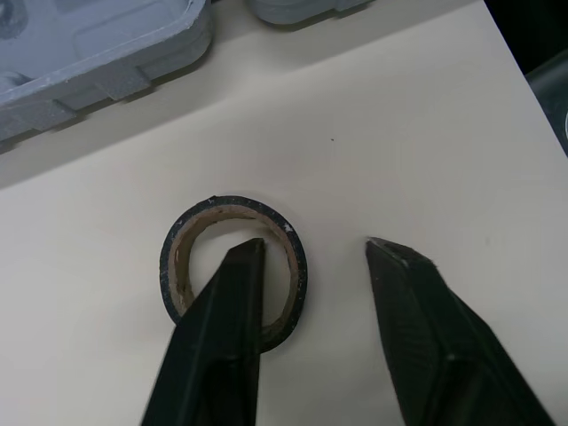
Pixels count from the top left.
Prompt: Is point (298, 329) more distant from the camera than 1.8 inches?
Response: Yes

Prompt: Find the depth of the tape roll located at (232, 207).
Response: Approximately 9.6 centimeters.

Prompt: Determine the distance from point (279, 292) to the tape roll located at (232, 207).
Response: Close to 2.8 centimeters.

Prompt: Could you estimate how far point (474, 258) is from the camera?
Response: It's roughly 10.2 centimeters from the lens.

